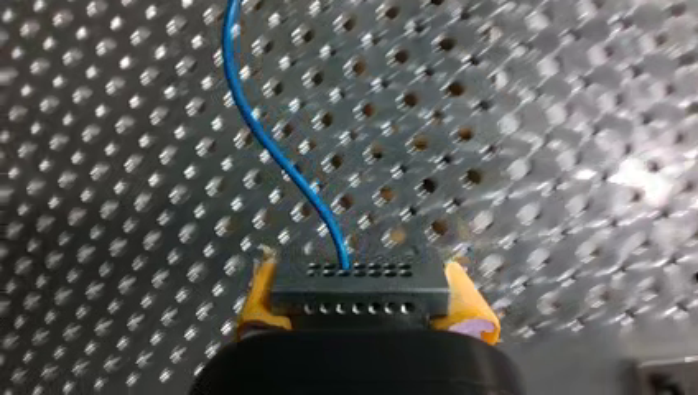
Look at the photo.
i need the depth for the surface at column 535, row 303
(in centimeters) Answer in JSON.
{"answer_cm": 21.5}
Do you think the surface at column 172, row 127 or the surface at column 303, row 288 is closer to the camera? Answer in JSON.
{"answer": "surface at column 303, row 288"}
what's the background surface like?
shiny perforated metal
How long would a straight line from the surface at column 601, row 150 to the black connector seen at column 359, row 288 be, in centimeters? Answer in JSON.
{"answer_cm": 14.7}
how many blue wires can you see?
There is one blue wire.
camera to the black connector seen at column 359, row 288 distance pls
(in centimeters) Answer in JSON.
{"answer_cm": 10.8}
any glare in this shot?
Yes, there's a bright reflection toward the right side.
